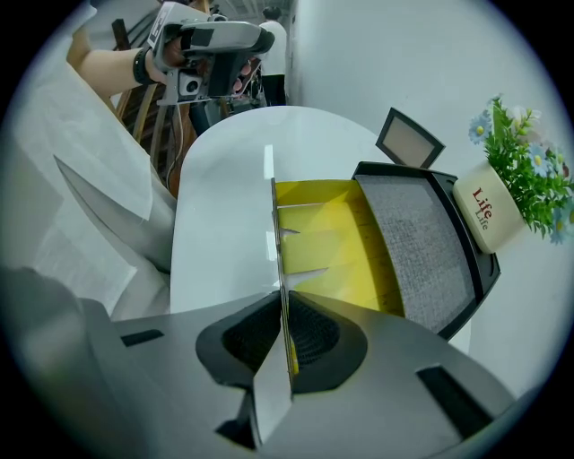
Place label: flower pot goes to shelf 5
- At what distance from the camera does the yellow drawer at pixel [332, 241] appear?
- 16.1 centimeters
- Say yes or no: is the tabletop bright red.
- No, it isn't.
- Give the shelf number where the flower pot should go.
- Shelf 5
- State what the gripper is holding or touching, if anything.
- The gripper is at the edge of the yellow drawer and appears to be touching it.
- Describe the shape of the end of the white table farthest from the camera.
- Rounded
